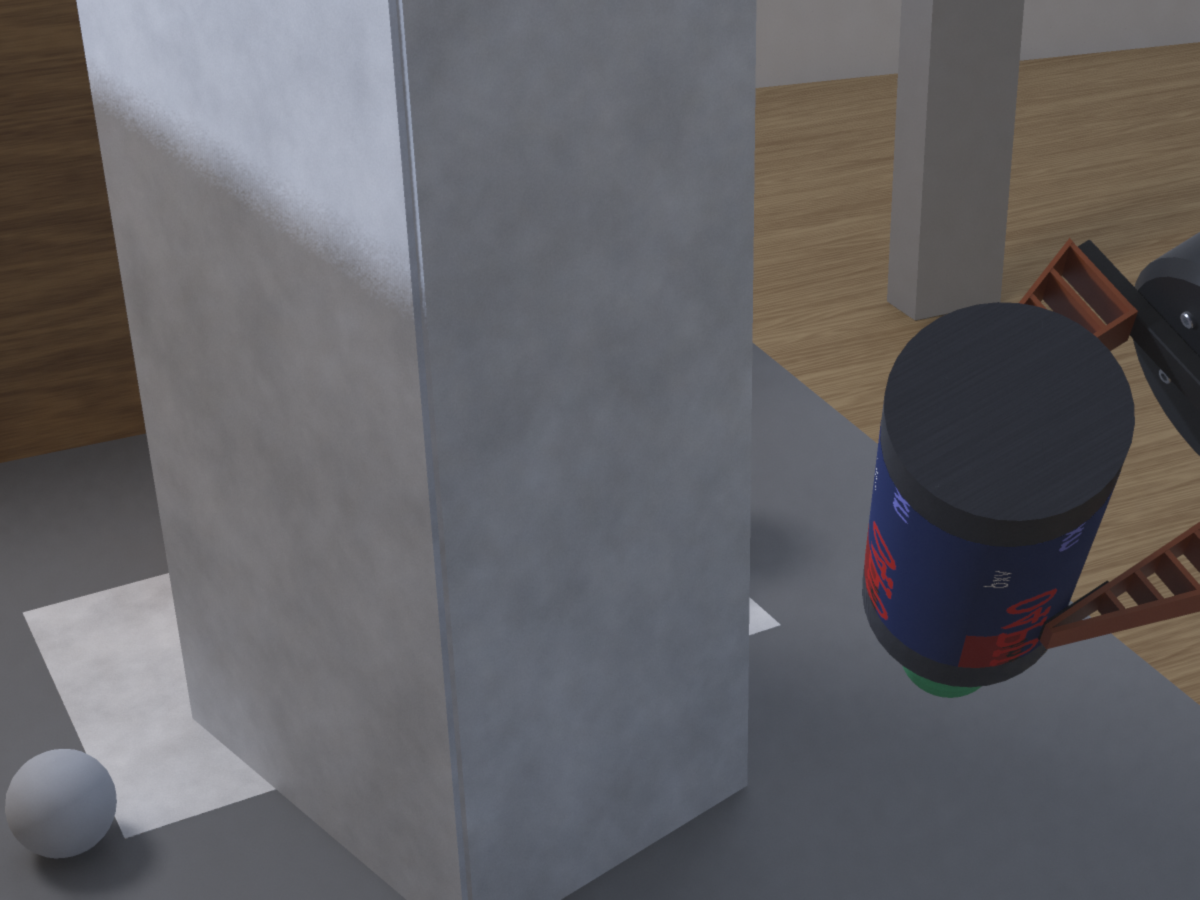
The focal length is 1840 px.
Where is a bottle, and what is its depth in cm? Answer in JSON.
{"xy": [989, 489], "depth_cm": 42.2}
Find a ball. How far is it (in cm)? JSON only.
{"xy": [60, 803], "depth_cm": 94.6}
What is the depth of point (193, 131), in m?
0.84
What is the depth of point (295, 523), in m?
0.89
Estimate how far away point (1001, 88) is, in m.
3.24
